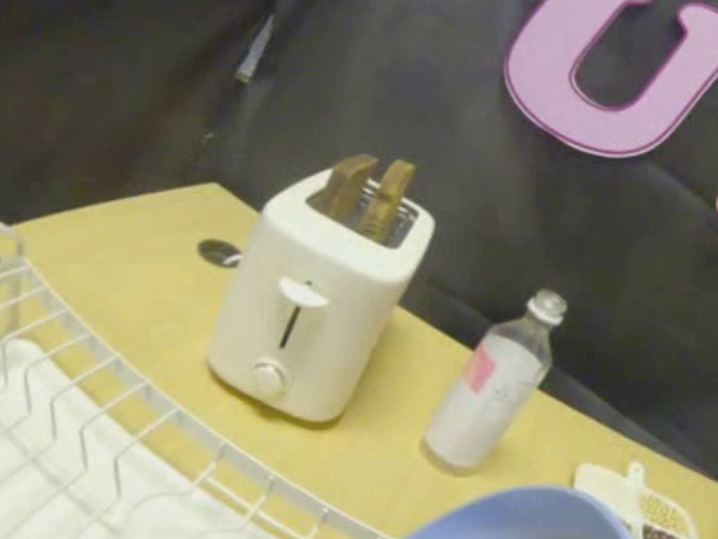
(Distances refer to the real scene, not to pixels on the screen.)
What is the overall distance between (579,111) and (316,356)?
0.513 m

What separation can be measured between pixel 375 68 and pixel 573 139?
320mm

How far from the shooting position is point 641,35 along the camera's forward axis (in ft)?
2.091

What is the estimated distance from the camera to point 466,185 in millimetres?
767

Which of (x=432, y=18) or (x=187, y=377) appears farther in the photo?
(x=432, y=18)

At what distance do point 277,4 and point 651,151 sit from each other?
0.653 meters

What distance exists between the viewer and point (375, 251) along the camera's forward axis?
423 millimetres

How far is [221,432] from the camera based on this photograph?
1.401ft

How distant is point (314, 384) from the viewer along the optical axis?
1.424 ft

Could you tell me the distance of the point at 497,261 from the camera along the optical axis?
76.8 cm

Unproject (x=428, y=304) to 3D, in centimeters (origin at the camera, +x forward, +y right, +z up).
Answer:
(82.7, 10.3, -5.9)

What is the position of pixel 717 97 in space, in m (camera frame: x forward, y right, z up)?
(0.599, 0.432, 0.276)

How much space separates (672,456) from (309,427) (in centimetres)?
55.9

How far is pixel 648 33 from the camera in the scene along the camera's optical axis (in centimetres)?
63.3

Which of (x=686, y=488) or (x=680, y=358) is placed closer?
(x=686, y=488)

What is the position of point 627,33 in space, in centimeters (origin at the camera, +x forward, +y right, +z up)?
(64.6, 31.5, 37.7)

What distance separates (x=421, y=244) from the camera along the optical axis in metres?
0.485

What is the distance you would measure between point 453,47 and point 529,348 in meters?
0.539

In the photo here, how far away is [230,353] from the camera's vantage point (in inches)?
17.47

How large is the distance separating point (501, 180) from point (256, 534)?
590 millimetres

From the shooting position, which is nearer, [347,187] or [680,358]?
[347,187]

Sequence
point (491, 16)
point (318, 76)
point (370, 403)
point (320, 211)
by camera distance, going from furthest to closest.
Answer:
point (318, 76)
point (491, 16)
point (370, 403)
point (320, 211)

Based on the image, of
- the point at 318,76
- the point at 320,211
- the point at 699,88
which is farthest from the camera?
the point at 318,76
